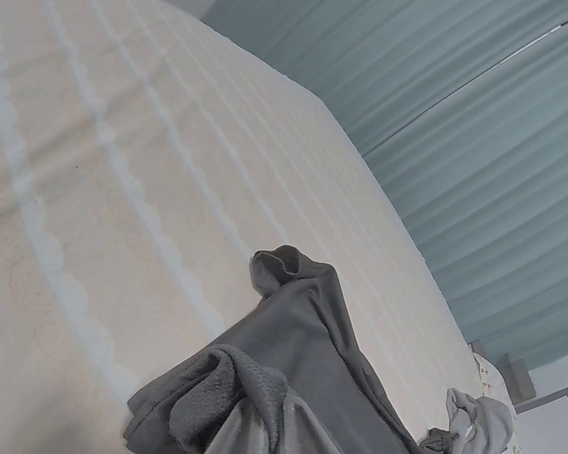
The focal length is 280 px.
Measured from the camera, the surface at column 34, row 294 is 0.10 m away.
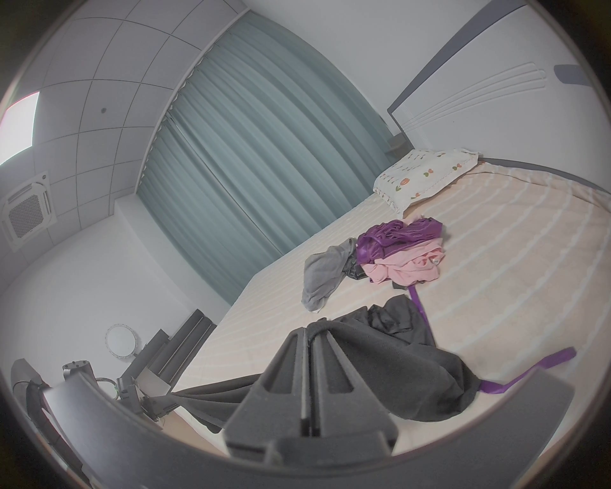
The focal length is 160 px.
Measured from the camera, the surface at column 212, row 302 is 2.52 m away.
